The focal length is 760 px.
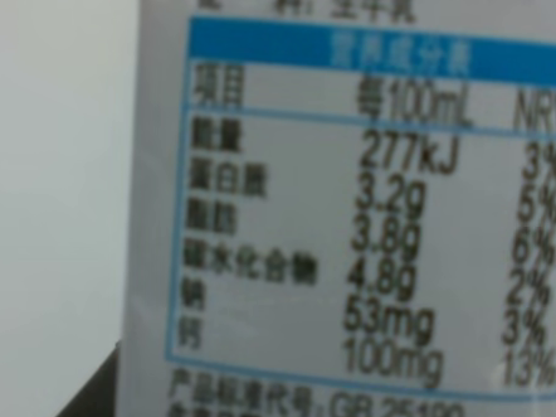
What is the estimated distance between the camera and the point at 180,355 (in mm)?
71

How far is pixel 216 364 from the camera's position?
70 mm

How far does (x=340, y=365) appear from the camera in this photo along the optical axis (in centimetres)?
6.9

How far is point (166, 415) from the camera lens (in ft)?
0.235

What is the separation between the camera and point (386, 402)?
0.226 feet

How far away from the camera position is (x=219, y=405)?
2.78 inches
